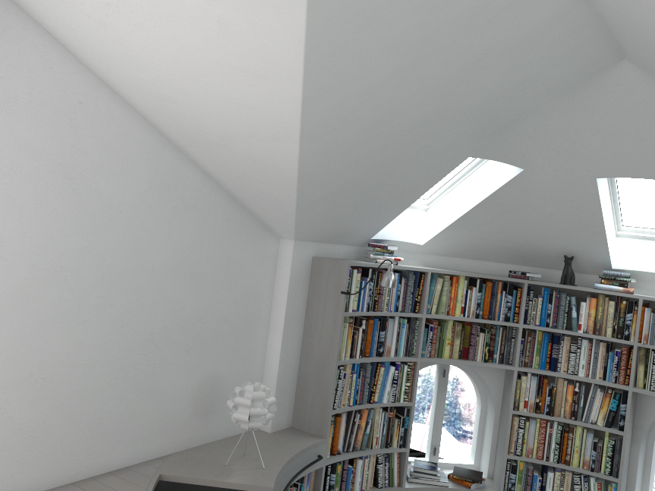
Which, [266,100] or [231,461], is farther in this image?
[231,461]

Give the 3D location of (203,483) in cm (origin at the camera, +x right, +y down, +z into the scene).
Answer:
(-75, 144, 414)

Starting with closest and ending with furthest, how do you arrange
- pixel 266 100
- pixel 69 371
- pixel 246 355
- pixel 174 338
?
pixel 266 100, pixel 69 371, pixel 174 338, pixel 246 355

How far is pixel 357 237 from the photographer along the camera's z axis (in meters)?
5.59

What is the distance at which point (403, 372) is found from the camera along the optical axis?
576 centimetres

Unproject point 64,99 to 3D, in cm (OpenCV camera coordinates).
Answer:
(-138, -76, 349)

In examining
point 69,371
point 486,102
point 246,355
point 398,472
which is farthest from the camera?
point 398,472

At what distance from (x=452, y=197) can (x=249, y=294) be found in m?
1.96

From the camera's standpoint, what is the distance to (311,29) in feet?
8.65

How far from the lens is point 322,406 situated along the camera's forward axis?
5.25 metres

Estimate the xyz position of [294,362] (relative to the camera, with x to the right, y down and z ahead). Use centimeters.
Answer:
(-26, 92, 534)

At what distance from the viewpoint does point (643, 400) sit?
595 cm

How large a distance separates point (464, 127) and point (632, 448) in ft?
11.7

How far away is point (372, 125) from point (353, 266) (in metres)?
1.96

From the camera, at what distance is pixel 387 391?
5689 mm

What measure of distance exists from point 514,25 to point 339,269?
2.50 m

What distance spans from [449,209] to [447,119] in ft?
5.99

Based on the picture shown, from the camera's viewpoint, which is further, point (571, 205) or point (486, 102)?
point (571, 205)

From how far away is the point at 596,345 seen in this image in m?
5.89

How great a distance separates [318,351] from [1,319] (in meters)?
2.53

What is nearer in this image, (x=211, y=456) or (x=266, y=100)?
(x=266, y=100)

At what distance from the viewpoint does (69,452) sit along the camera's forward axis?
3.80 m

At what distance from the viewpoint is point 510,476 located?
602 cm
